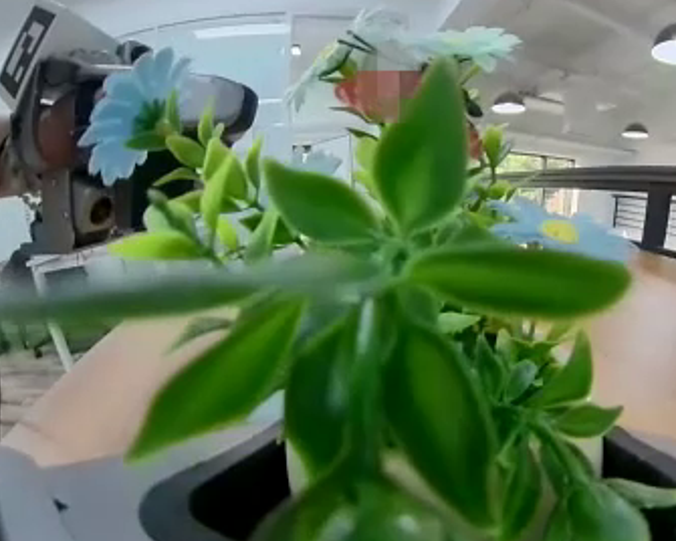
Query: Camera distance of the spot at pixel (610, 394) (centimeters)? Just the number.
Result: 14.5
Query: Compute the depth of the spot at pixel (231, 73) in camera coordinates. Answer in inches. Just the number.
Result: 92.4
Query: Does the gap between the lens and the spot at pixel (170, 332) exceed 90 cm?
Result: no
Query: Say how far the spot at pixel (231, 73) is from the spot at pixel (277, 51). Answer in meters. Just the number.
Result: 0.403
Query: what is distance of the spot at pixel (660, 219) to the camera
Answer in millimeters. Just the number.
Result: 501
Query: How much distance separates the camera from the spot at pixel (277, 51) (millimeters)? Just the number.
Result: 2322
